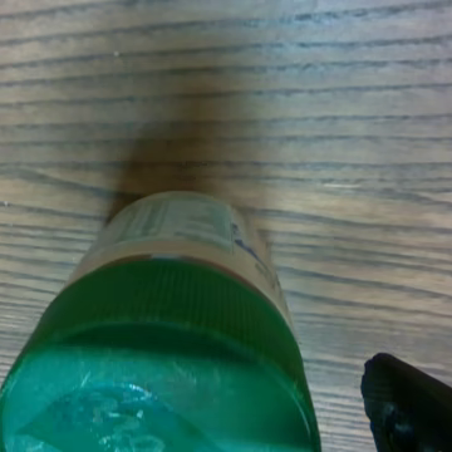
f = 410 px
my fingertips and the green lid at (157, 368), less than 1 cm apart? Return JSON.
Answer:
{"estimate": false}
